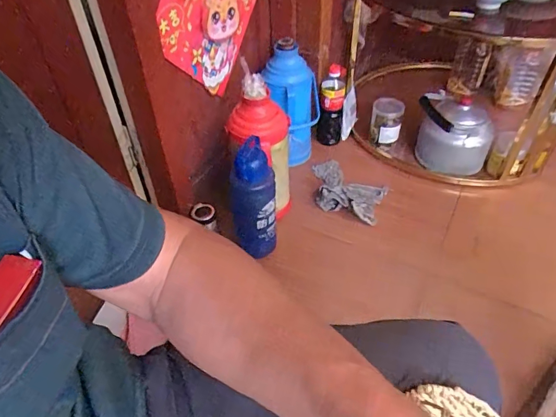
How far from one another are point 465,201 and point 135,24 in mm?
948

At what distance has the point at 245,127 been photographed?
3.210 feet

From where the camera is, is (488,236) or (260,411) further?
(488,236)

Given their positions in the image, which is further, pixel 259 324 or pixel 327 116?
pixel 327 116

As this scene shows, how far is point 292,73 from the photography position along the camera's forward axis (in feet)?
3.653

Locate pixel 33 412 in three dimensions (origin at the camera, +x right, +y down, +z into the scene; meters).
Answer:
(-0.160, 0.133, 0.271)

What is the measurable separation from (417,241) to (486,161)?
331mm

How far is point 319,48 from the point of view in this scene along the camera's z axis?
46.89 inches

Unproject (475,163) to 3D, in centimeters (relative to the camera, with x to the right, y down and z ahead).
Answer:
(57.0, -12.8, 119.7)

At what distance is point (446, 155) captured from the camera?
47.48 inches

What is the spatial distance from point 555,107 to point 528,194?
0.796 feet

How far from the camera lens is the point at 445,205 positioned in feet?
3.827

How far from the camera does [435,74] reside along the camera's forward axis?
1606 mm

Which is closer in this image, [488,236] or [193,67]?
[193,67]

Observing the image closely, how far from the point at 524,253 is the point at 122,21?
1.029m

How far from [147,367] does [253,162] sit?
20.62 inches

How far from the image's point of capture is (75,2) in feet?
2.312

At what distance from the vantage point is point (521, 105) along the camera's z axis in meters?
1.401

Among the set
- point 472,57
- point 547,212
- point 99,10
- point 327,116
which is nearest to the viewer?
point 99,10

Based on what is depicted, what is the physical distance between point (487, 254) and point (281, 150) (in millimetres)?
587

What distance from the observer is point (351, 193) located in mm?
1206

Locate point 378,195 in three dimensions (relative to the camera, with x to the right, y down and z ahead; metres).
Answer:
(0.286, -0.038, 1.183)

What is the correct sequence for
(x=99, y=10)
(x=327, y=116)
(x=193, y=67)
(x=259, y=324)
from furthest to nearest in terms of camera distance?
(x=327, y=116) > (x=193, y=67) > (x=99, y=10) > (x=259, y=324)
